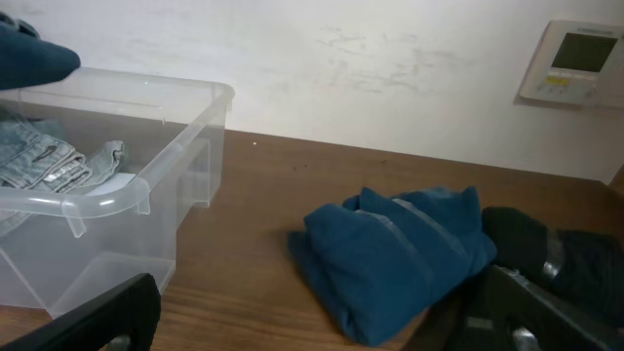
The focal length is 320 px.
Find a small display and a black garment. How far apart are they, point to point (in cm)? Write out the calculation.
Small display: at (586, 49), depth ≈ 49.6 cm
Black garment: at (588, 281), depth ≈ 32.2 cm
Offset across the image ≈ 34.3 cm
Depth offset = 49.6 - 32.2 = 17.4 cm
Straight-line distance = sqrt(offset across the image^2 + depth offset^2) = sqrt(34.3^2 + 17.4^2) = 38.5 cm
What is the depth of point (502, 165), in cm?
62.6
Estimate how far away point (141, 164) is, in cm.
46.3
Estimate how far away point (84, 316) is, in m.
0.069
